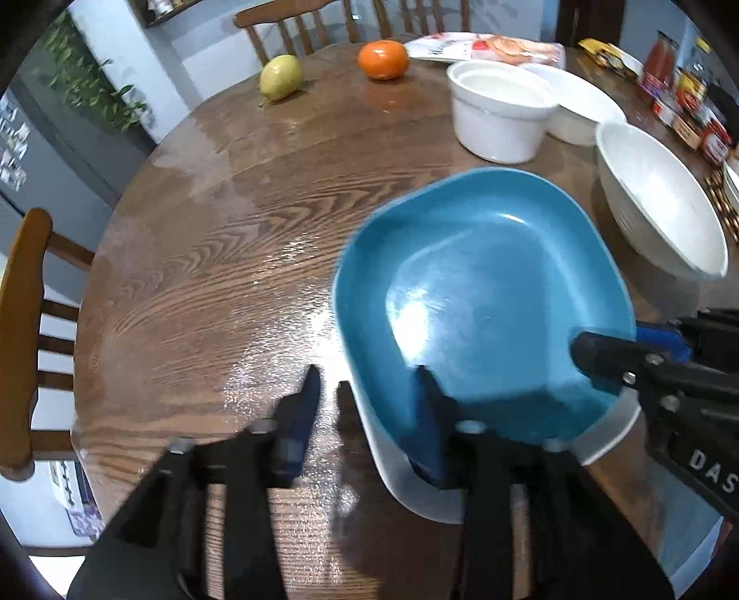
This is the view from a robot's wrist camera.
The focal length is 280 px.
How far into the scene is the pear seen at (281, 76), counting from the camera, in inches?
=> 9.7
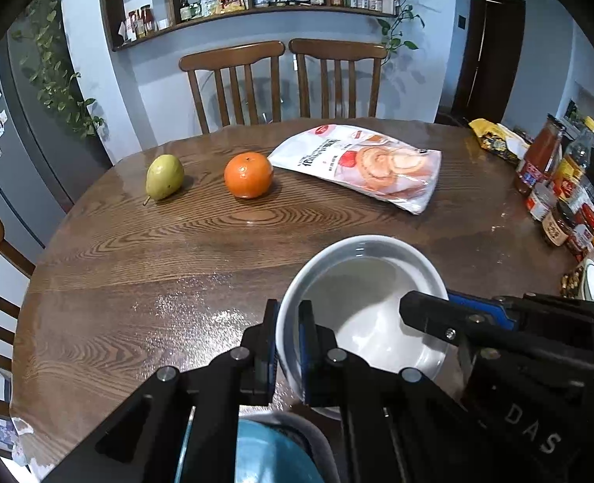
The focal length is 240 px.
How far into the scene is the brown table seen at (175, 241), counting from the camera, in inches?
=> 10.3
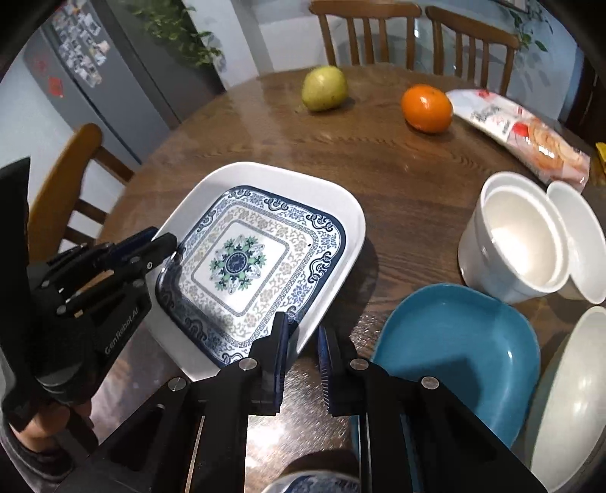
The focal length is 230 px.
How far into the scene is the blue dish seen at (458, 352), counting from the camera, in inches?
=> 4.9
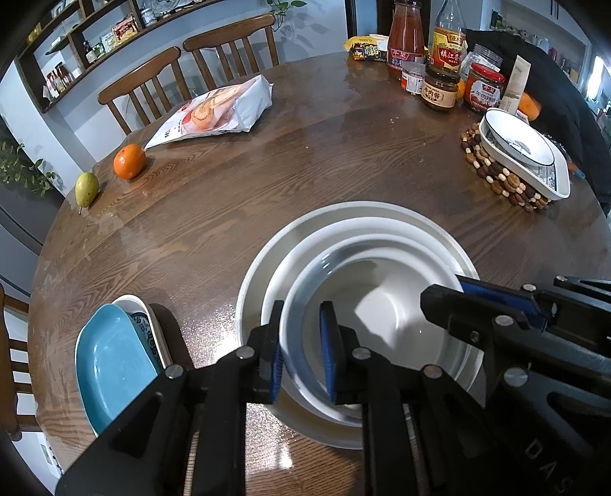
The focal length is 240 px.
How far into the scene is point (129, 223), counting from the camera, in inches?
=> 9.9
